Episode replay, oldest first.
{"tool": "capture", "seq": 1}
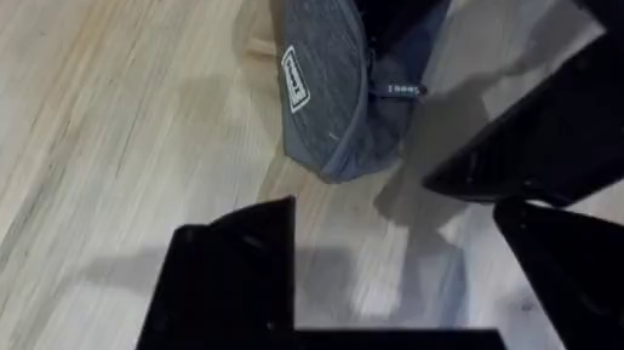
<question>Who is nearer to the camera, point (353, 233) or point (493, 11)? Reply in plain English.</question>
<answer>Looks like point (353, 233).</answer>
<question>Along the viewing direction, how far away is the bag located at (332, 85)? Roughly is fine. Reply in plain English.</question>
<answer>Its depth is about 25 cm.</answer>
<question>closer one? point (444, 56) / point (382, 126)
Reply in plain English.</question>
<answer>Pretty sure it's point (382, 126).</answer>
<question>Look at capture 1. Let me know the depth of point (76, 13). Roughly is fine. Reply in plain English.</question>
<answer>The camera is 30 cm from point (76, 13).</answer>
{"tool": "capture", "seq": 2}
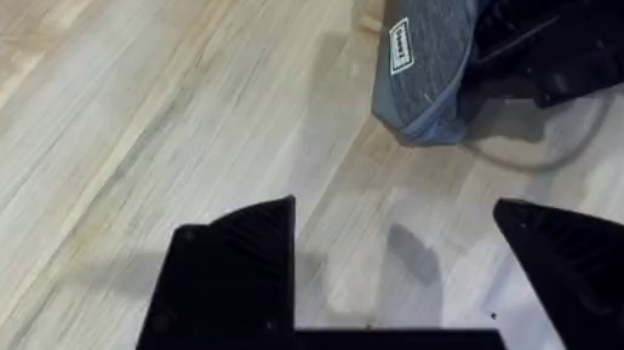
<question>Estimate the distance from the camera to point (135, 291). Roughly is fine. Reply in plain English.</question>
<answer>It's about 30 cm away.</answer>
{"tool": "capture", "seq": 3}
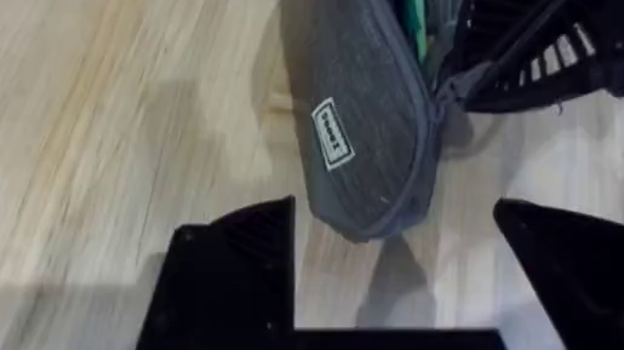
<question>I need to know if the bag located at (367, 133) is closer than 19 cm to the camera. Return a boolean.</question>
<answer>False</answer>
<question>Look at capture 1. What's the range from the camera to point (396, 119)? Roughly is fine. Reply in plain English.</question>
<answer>Somewhere near 28 cm.</answer>
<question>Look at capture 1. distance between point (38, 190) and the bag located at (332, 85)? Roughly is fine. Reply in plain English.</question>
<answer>Close to 20 cm.</answer>
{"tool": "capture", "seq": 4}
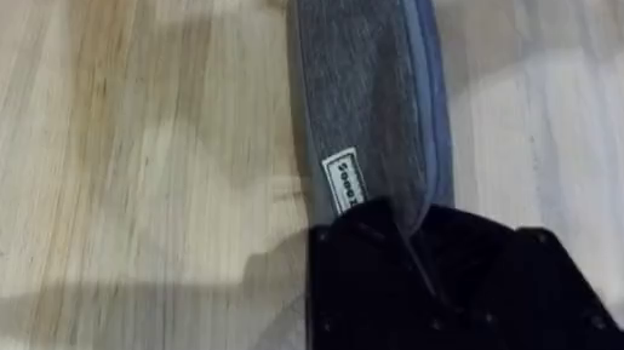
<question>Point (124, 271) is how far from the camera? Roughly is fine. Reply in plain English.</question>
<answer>Approximately 22 cm.</answer>
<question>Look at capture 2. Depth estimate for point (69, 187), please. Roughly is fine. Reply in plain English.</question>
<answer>Roughly 30 cm.</answer>
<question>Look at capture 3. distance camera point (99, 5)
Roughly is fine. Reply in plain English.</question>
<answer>Roughly 27 cm.</answer>
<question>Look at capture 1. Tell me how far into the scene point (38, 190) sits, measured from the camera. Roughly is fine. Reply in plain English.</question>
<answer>It's roughly 28 cm from the lens.</answer>
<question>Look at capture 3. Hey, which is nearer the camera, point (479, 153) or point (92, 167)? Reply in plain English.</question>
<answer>Point (92, 167), it seems.</answer>
